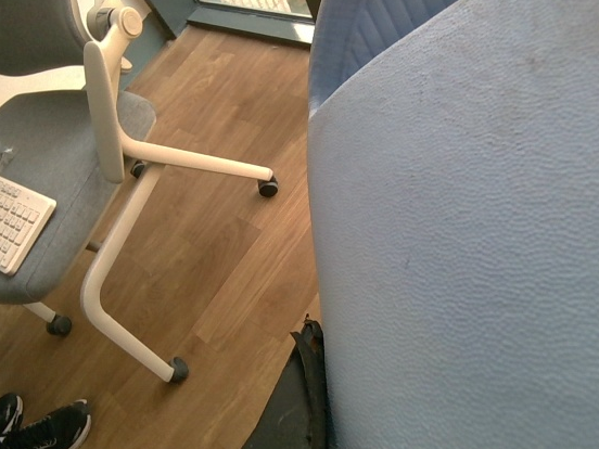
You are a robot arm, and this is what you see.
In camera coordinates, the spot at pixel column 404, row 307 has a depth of 6.5 centimetres.
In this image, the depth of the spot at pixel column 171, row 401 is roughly 87.6 centimetres.
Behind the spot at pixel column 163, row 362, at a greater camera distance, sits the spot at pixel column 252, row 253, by 17.2 centimetres.
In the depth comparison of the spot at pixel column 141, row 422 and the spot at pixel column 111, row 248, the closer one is the spot at pixel column 111, row 248.
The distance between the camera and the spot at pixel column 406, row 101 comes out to 6.9 centimetres.
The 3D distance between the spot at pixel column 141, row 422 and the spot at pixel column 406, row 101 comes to 98.1 centimetres.
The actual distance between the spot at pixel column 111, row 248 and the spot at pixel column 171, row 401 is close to 37.3 centimetres.
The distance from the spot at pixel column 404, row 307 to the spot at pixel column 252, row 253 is 95.8 centimetres.
